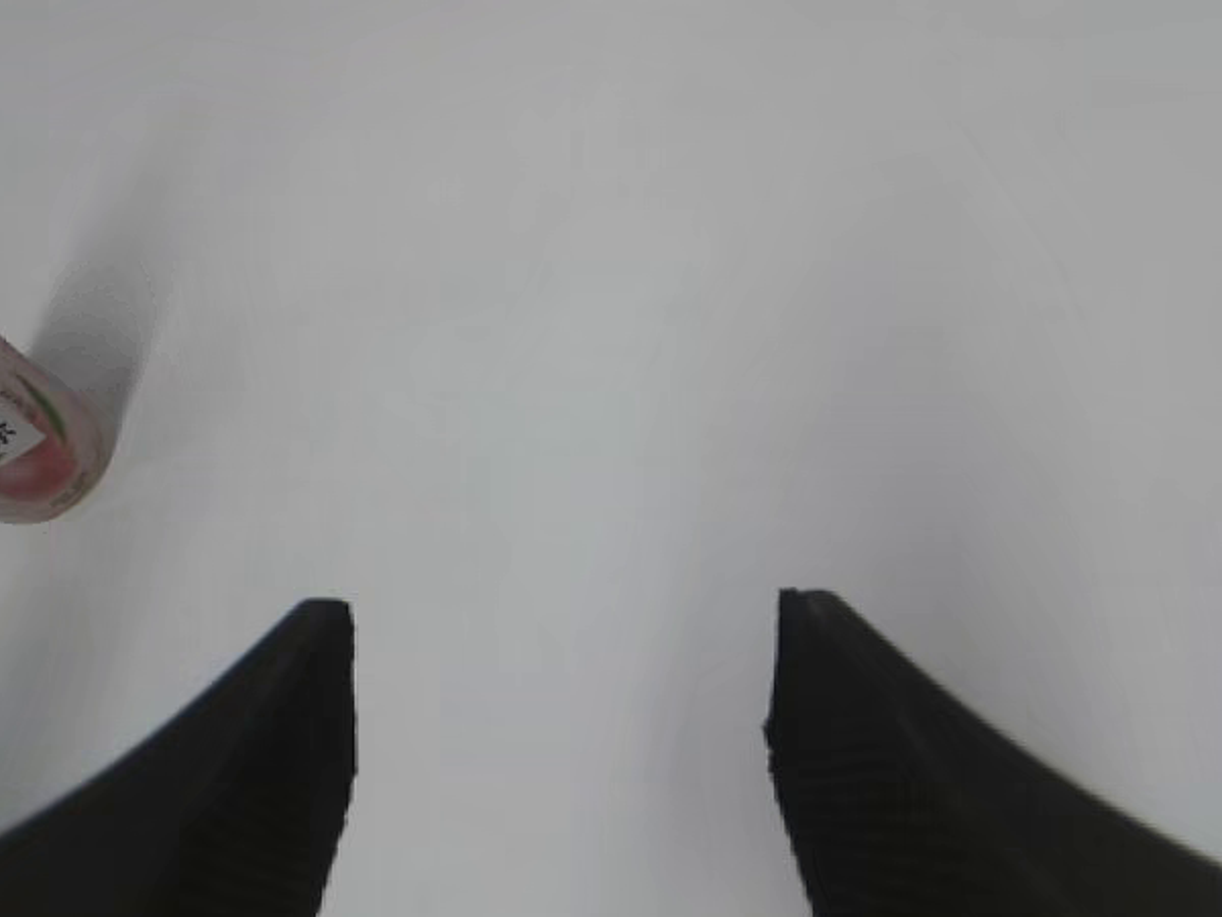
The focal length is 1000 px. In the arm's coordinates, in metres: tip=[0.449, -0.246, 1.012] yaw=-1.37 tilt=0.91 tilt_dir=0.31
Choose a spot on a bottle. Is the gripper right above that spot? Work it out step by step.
Bottle: at (15, 447)
Where the gripper would land: (658, 857)
Gap right in the image ≈ -0.252 m
Gap up in the image ≈ 0.160 m
Image right, in the arm's axes = (cos(yaw), sin(yaw)) = (cos(-1.37), sin(-1.37)) = (0.199, -0.980)
Image up, in the arm's axes = (-sin(yaw), cos(yaw)) = (0.980, 0.199)
Move = gap right * image right + gap up * image up = -0.252 * (0.199, -0.980) + 0.160 * (0.980, 0.199) = (0.107, 0.279) m
New position = tip + move = (0.449, -0.246) + (0.107, 0.279) = (0.556, 0.033) m
Length of the move = sqrt(0.107^2 + 0.279^2) = 0.299 m
Lined up (within 0.02 m)? 0.299 >= 0.02, so no
